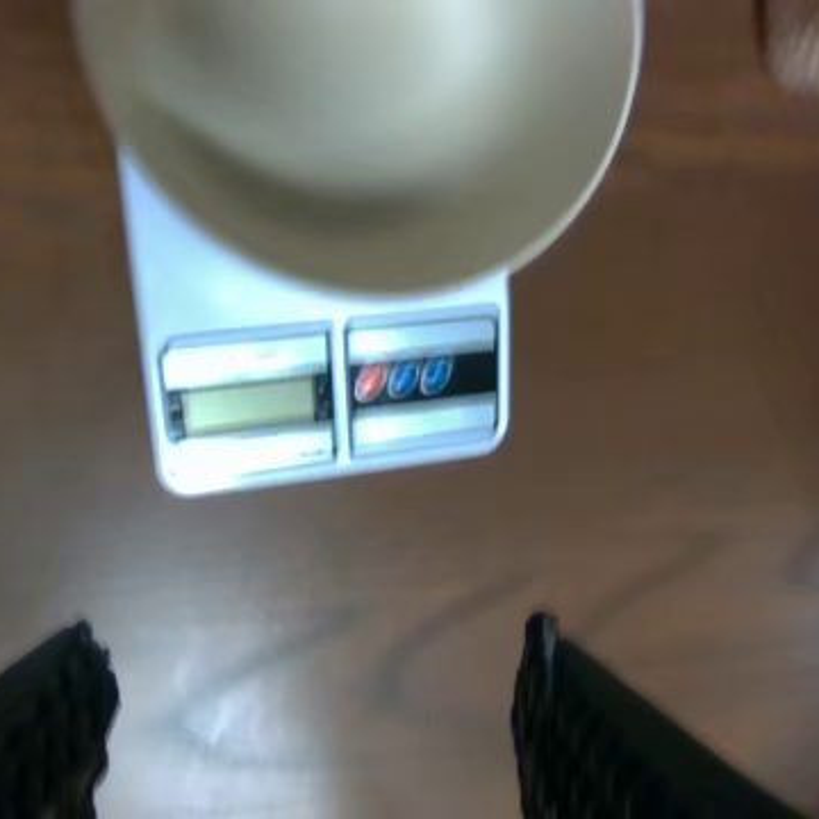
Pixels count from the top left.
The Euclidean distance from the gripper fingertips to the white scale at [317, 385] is 21.2 cm.
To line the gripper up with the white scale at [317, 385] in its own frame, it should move 0.1 cm to the left and 5.2 cm down.
